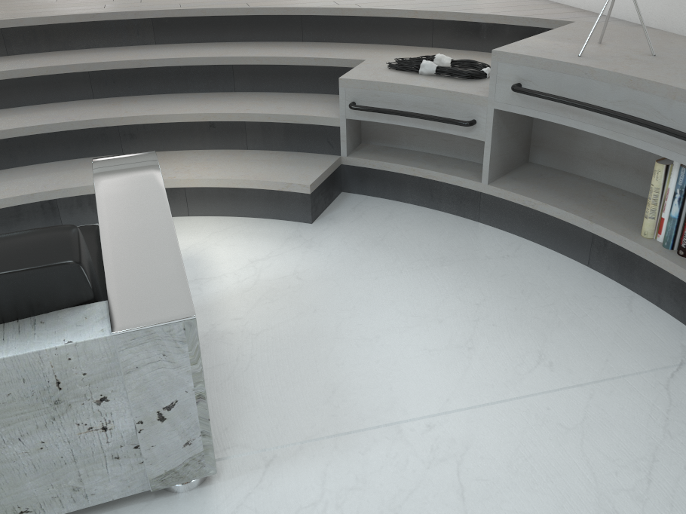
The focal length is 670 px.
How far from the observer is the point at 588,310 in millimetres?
2154

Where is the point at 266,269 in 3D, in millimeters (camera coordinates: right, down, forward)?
(-279, 45, 2437)

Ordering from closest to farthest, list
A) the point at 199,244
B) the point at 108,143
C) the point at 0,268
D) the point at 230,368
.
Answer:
the point at 0,268, the point at 230,368, the point at 199,244, the point at 108,143

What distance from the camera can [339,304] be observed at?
222 cm

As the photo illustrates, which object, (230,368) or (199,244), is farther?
(199,244)

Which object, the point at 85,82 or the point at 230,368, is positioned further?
the point at 85,82

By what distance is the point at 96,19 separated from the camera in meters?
3.38

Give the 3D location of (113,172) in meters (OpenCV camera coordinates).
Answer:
(-0.53, -0.20, 1.54)

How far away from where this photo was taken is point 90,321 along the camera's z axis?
122cm

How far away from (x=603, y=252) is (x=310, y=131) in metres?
1.34

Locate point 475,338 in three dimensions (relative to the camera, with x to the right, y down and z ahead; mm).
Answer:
(403, 247, 2040)

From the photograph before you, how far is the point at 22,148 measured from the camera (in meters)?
2.90

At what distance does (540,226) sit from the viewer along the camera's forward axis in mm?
2518

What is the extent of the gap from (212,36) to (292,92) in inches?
24.1

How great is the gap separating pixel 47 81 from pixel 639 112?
2.58 metres

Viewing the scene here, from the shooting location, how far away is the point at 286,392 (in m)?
1.84

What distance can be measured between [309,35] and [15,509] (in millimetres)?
2686

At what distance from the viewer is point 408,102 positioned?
270cm

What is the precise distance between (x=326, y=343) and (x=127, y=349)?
34.9 inches

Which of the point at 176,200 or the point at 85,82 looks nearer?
the point at 176,200

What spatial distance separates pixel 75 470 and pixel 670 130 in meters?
1.76

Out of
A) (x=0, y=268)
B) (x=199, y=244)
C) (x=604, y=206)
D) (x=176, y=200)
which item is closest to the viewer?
(x=0, y=268)

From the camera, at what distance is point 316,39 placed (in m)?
3.44
